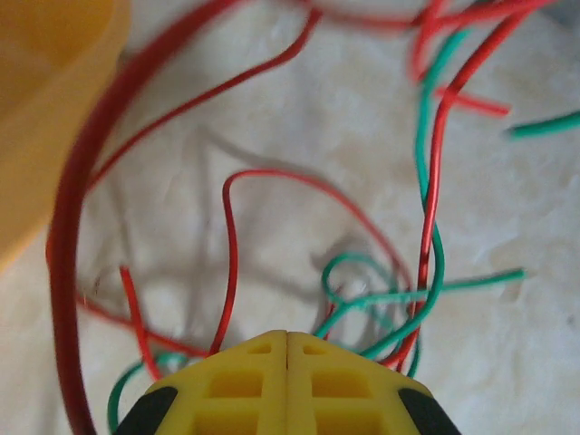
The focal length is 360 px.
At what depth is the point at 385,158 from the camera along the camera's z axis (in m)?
0.214

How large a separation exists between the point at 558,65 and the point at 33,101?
16.81 inches

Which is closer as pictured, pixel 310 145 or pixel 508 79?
pixel 310 145

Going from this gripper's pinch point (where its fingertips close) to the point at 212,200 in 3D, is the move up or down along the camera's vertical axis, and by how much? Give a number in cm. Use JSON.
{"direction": "up", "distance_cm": 4.4}

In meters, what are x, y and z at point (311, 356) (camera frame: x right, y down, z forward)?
(0.006, 0.029, 0.076)

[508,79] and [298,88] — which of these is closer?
[298,88]

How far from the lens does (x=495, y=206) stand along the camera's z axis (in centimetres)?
22.0

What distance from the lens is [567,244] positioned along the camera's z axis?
0.222 meters

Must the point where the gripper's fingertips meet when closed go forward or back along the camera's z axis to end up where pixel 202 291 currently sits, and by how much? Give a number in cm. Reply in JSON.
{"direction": "forward", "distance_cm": 5.4}

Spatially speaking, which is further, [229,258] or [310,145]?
[310,145]

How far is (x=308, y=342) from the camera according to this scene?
0.084 meters

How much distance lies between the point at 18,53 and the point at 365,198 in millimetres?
186

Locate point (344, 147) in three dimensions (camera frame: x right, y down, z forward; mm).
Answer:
(36, -43, 208)

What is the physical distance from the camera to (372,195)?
197 mm

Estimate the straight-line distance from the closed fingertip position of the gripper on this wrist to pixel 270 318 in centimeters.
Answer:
5.7

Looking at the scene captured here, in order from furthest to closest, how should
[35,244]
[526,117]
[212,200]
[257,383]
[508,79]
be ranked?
[508,79] > [526,117] > [212,200] > [35,244] > [257,383]

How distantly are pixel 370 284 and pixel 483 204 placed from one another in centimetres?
10.3

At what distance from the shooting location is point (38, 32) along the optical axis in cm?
16.1

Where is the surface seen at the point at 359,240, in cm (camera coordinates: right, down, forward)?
(3.8, 1.0, 18.1)

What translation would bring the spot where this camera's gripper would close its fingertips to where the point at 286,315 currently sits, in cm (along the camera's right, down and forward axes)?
(0.0, 0.6, 5.8)

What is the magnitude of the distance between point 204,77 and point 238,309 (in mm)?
134

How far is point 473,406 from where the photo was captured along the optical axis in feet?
0.511

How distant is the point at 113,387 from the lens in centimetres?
12.3

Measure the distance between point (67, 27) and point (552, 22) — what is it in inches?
18.57

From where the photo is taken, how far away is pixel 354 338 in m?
0.156

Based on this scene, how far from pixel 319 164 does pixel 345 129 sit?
0.036 meters

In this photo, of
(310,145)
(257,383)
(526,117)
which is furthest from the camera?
(526,117)
